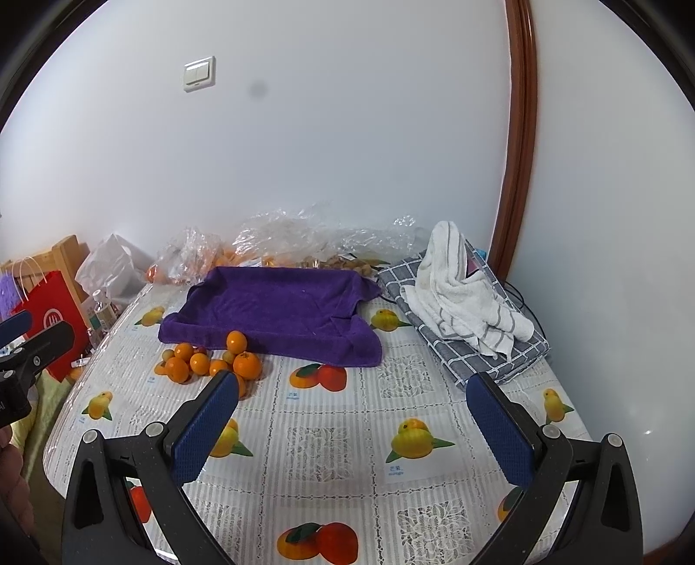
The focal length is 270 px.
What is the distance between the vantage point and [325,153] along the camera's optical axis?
0.548 metres

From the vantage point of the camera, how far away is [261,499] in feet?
0.710

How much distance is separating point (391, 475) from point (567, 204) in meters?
0.587

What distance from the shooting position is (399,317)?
0.495 metres

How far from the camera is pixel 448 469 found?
0.252 meters

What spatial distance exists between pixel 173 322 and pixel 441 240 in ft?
1.660

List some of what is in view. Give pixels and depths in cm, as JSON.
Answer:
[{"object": "tablecloth", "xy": [339, 439], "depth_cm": 29.2}]

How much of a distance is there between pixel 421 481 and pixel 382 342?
239mm

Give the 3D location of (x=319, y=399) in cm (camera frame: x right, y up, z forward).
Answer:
(-4.6, -14.0, 34.2)

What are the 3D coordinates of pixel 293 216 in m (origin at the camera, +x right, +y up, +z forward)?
(-0.134, 0.179, 0.574)

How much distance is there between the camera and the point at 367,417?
0.320 meters

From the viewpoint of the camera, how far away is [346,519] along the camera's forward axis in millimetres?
206

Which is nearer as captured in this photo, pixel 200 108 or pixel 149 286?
pixel 200 108

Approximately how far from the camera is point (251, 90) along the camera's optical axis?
44.7 cm

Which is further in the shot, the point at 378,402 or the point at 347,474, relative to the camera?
the point at 378,402

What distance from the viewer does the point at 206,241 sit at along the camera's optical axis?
1.863ft

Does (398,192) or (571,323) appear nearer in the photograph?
(571,323)

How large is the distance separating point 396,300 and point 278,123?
1.550ft
